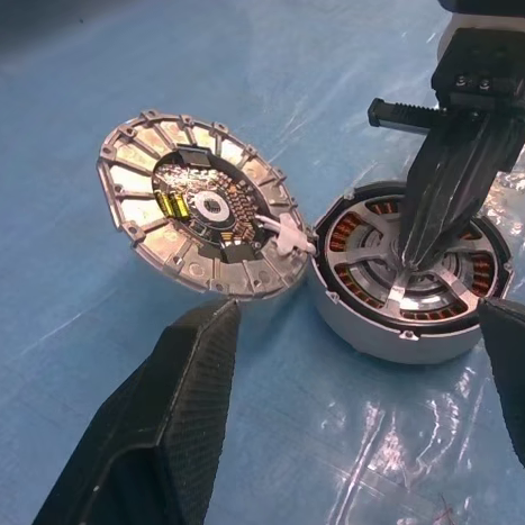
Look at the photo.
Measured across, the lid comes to 9.2 cm.
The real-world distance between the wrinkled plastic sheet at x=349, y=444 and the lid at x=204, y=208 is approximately 11.5 cm.
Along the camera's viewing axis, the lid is 17.7 cm out.
